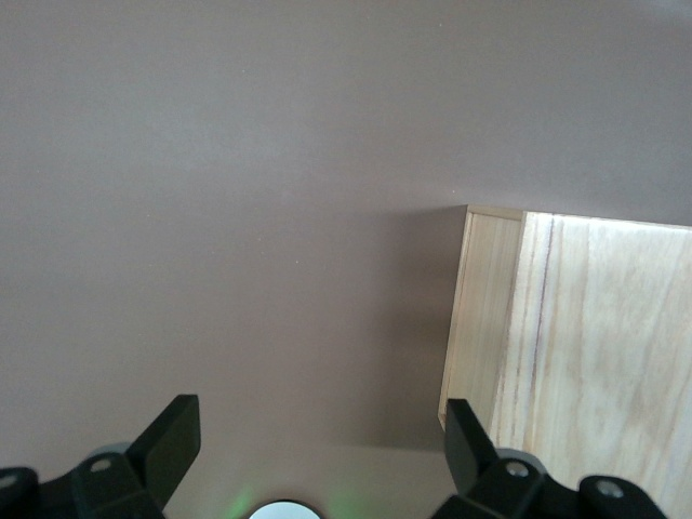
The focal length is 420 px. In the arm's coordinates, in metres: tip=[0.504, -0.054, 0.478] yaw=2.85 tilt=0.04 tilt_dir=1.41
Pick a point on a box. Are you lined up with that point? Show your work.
Box: at (584, 346)
Going straight down, the gripper lands at: (341, 265)
Gap right in the picture: about 0.263 m
Gap up in the picture: about -0.065 m
Picture right, in the arm's axes = (cos(yaw), sin(yaw)) = (cos(2.85), sin(2.85)) = (-0.958, 0.287)
Picture up, in the arm's axes = (-sin(yaw), cos(yaw)) = (-0.287, -0.958)
Move = gap right * picture right + gap up * picture up = 0.263 * (-0.958, 0.287) + (-0.065) * (-0.287, -0.958) = (-0.233, 0.138) m
Target = tip + move = (0.504, -0.054) + (-0.233, 0.138) = (0.271, 0.084) m
Distance to move = sqrt((-0.233)^2 + 0.138^2) = 0.271 m
Lined up (within 0.02 m)? 0.271 >= 0.02, so no
